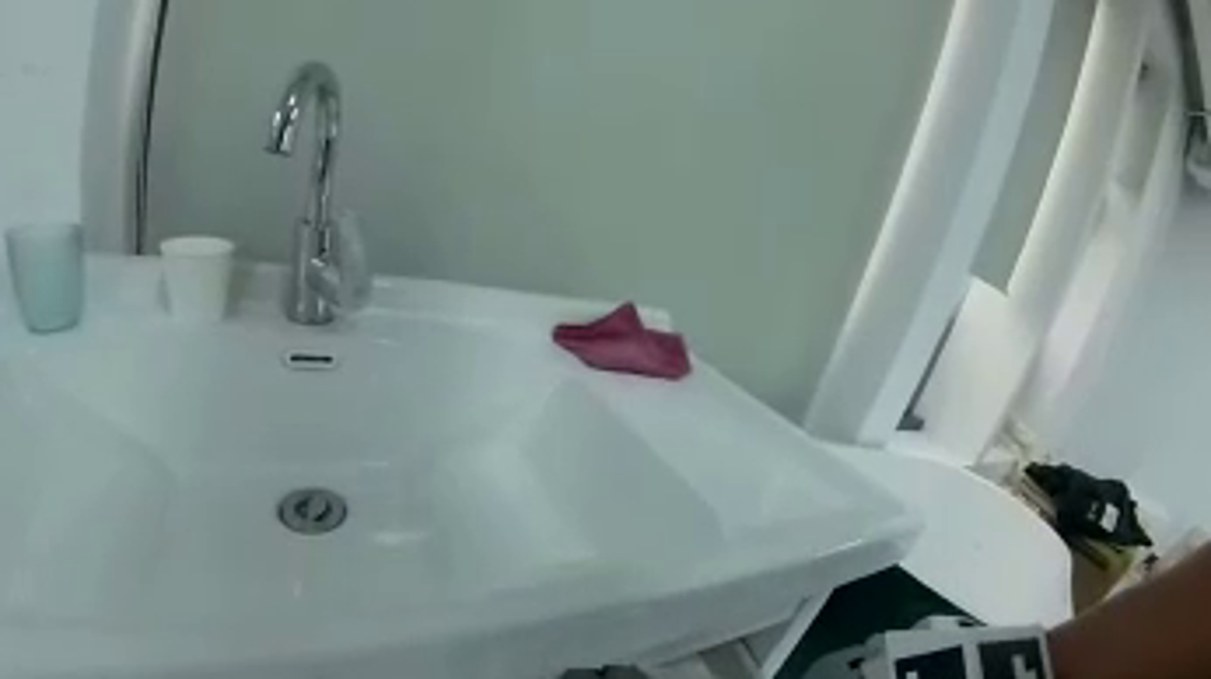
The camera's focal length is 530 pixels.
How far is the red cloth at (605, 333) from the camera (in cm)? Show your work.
Physical span ~ 19.0 cm
Opposite edges: (554, 325), (682, 347)
Span in pixels = sqrt((682 - 554)**2 + (347 - 325)**2) = 130 px
Distance = focal length * physical span / span in pixels = 530 * 19.0 / 130 = 77.5 cm
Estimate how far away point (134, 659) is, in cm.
16.2
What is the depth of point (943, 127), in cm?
112.9
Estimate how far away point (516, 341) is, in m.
0.677
